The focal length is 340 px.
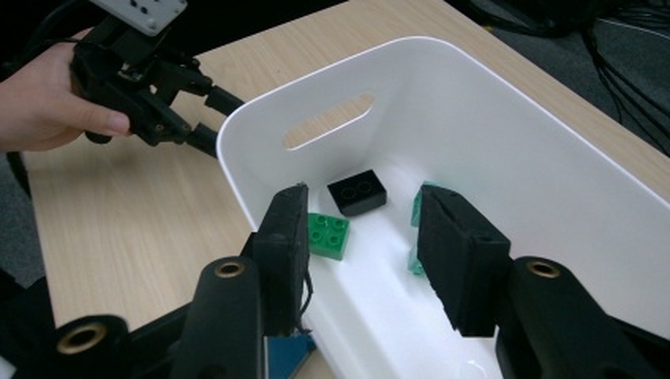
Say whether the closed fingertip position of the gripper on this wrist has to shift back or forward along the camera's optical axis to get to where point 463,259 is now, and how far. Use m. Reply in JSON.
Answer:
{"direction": "back", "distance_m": 0.037}

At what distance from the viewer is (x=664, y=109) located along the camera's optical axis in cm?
129.0

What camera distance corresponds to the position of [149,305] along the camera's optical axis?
0.291 m

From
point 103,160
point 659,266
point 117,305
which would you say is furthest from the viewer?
point 103,160

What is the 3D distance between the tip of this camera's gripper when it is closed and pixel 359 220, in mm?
217

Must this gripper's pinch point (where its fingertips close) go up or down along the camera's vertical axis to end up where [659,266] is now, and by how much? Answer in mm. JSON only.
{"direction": "down", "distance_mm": 37}

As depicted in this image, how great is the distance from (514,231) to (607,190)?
8.4 centimetres

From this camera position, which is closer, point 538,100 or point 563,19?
point 538,100

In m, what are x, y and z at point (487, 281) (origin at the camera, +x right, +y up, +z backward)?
(0.033, -0.020, -0.074)

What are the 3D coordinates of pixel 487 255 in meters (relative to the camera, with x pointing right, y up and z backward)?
(0.032, -0.014, -0.072)

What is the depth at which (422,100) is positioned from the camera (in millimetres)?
282

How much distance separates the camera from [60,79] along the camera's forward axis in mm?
255

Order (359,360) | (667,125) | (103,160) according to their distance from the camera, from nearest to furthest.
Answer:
1. (359,360)
2. (103,160)
3. (667,125)

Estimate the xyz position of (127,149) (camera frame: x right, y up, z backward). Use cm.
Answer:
(-23.1, 4.5, -38.0)

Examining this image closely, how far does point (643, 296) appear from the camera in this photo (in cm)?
20.7

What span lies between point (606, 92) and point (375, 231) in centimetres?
151.8

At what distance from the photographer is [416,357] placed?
0.267 meters

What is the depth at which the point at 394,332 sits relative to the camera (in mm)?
276

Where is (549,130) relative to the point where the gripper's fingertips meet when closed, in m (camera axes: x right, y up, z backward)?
(0.124, 0.043, -0.098)

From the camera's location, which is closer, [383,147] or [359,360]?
[359,360]

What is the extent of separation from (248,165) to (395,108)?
0.446 ft

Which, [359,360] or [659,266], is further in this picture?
[359,360]

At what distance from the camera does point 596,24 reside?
1.591 meters

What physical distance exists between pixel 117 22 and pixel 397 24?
0.381 m

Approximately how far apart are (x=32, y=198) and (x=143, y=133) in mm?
180

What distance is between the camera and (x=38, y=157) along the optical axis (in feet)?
1.225

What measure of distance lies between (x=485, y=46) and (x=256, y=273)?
0.515 m
